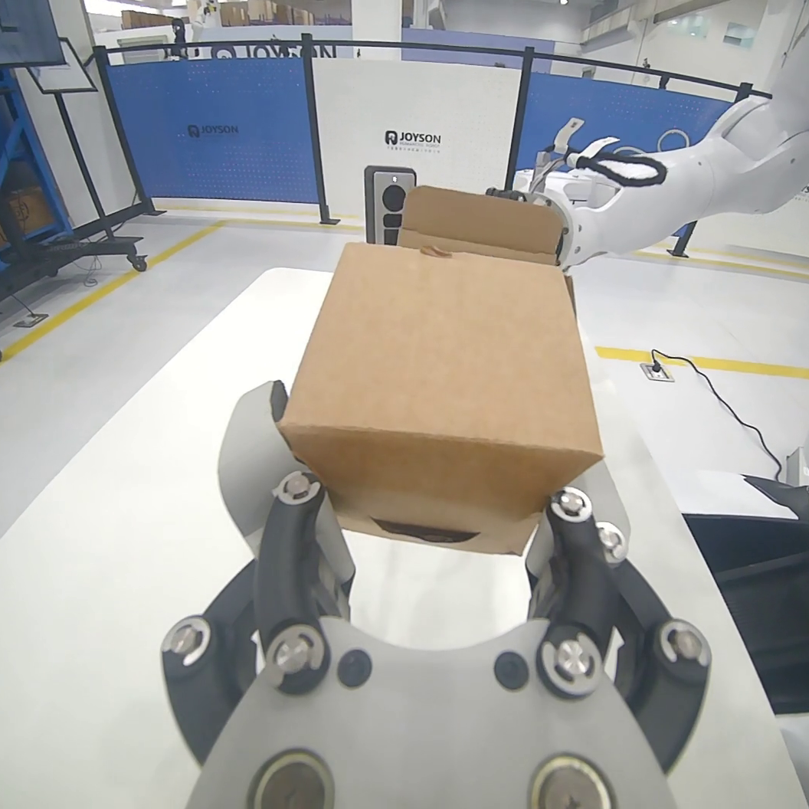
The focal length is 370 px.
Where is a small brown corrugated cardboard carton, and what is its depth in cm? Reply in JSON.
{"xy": [442, 403], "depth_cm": 9.0}
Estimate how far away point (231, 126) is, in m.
2.52
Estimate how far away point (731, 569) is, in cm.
63.9
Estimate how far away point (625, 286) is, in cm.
236.0
